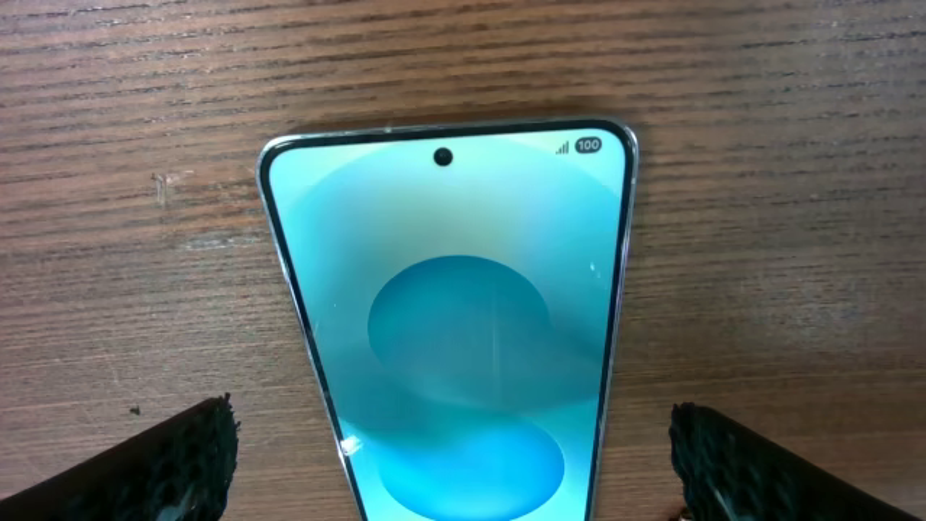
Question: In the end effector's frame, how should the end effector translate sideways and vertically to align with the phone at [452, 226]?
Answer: 0.1in to the left, 1.5in up.

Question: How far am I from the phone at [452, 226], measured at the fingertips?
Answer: 1.6in.

